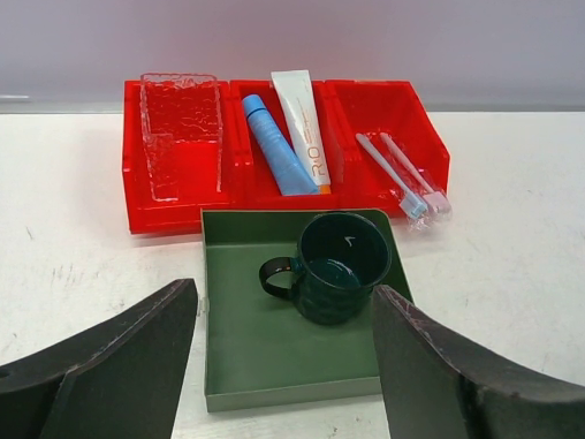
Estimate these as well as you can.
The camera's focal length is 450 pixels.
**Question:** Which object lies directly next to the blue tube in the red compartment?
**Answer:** The white tube lies next to the blue tube.

**Question:** Guess how far point (291, 335) is from the lens. Use metres. Reply in plain English.
**Answer:** Depth: 0.447 metres.

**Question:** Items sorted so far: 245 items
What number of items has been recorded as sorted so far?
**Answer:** 245 items

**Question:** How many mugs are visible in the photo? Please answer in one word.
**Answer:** One

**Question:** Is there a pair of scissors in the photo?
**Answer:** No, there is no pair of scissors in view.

